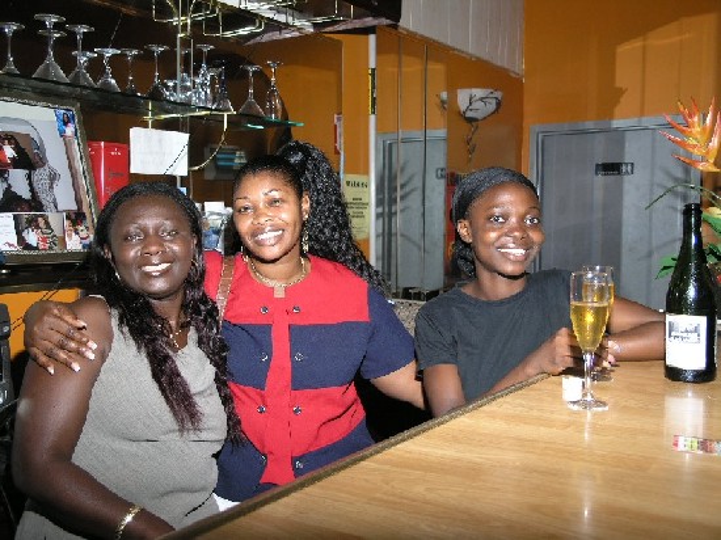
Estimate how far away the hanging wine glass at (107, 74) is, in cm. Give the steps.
Endpoints: (108, 47), (108, 91)
Real size ≈ 14.7 cm
Size in the image = 91 − 47 = 44 px
Focal length ≈ 720 px
Distance = focal length × real size / size in the image = 720 × 14.7 / 44 = 240.5 cm
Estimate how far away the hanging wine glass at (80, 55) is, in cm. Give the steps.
Endpoints: (79, 24), (81, 85)
Real size ≈ 20.1 cm
Size in the image = √((81 − 79)² + (85 − 24)²) = 61 px
Distance = focal length × real size / size in the image = 720 × 20.1 / 61 = 237.2 cm
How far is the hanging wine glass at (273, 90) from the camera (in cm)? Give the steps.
Endpoints: (274, 61), (273, 120)
Real size ≈ 25.1 cm
Size in the image = √((274 − 273)² + (120 − 61)²) = 59 px
Distance = focal length × real size / size in the image = 720 × 25.1 / 59 = 306.3 cm
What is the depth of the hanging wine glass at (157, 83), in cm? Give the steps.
Endpoints: (157, 44), (157, 99)
Real size ≈ 19.9 cm
Size in the image = 99 − 44 = 55 px
Distance = focal length × real size / size in the image = 720 × 19.9 / 55 = 260.5 cm
